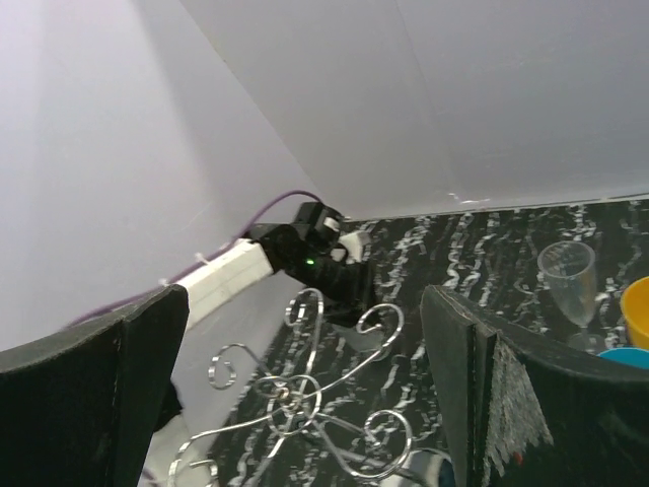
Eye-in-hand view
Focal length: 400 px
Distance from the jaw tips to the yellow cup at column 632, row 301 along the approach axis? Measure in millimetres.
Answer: Around 135 millimetres.
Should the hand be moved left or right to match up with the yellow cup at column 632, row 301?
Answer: Right.
